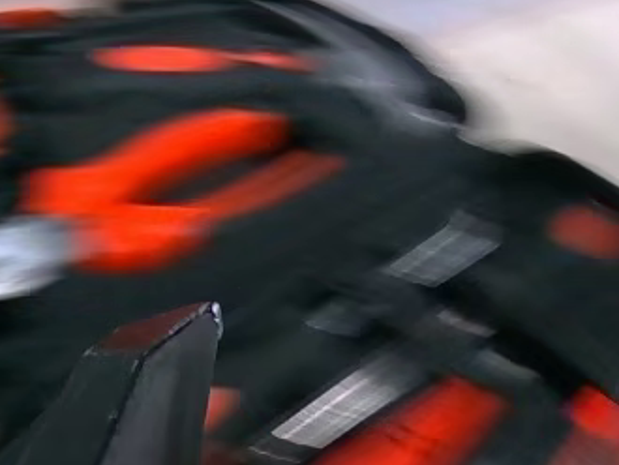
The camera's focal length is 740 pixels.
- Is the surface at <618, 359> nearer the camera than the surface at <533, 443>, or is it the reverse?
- The surface at <533, 443> is closer.
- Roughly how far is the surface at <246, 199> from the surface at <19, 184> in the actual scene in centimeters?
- It's about 6.1 cm.
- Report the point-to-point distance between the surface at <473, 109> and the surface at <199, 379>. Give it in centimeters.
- Best guess: 25.2 cm.
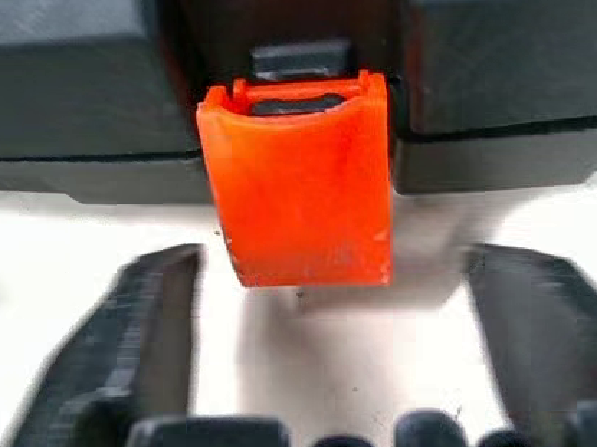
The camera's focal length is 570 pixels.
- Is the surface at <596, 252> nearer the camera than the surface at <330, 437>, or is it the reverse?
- The surface at <330, 437> is closer.
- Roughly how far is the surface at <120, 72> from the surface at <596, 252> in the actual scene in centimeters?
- It's about 9.4 cm.
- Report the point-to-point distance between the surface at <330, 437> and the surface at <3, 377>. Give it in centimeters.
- Best guess: 8.9 cm.
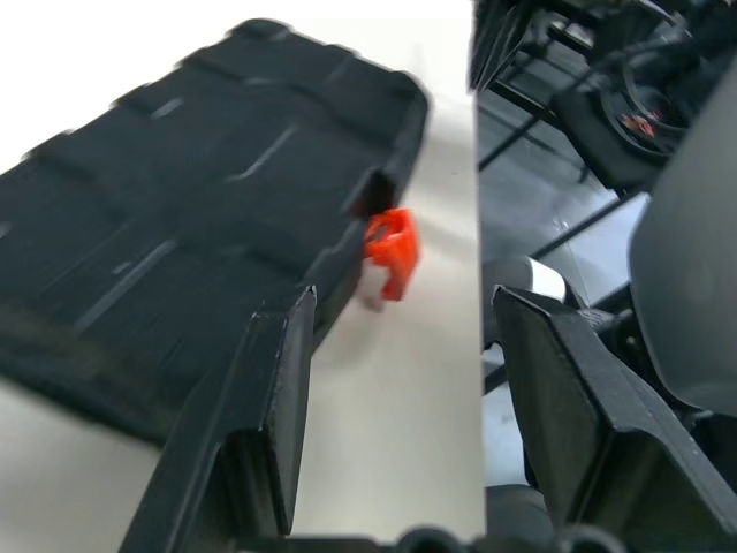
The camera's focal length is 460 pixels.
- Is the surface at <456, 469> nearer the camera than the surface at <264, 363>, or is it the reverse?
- The surface at <264, 363> is closer.
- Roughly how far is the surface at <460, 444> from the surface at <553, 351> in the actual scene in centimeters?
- It's about 14.6 cm.
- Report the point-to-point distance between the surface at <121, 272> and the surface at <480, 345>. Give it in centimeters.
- Best guess: 17.4 cm.
